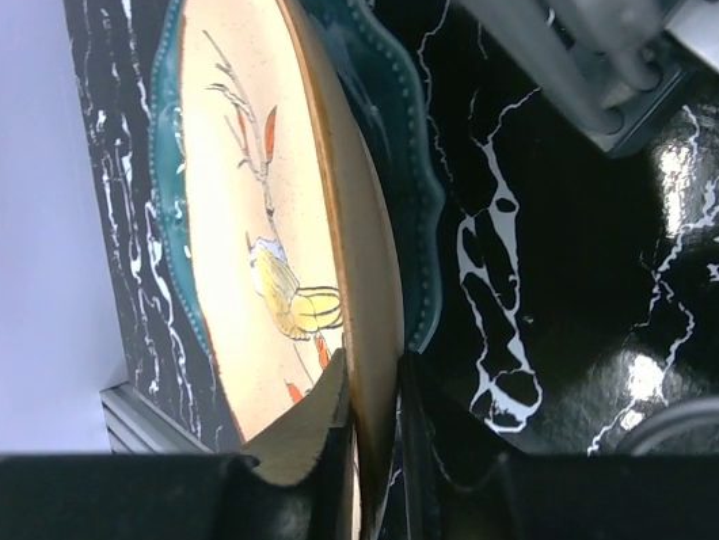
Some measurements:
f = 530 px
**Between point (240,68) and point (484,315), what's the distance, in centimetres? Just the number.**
12.2

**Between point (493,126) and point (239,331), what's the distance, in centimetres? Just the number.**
15.0

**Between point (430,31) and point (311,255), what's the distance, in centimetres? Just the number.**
8.4

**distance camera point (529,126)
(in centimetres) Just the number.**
15.7

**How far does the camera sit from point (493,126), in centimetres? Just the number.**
16.6

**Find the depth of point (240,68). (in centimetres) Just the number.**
19.3

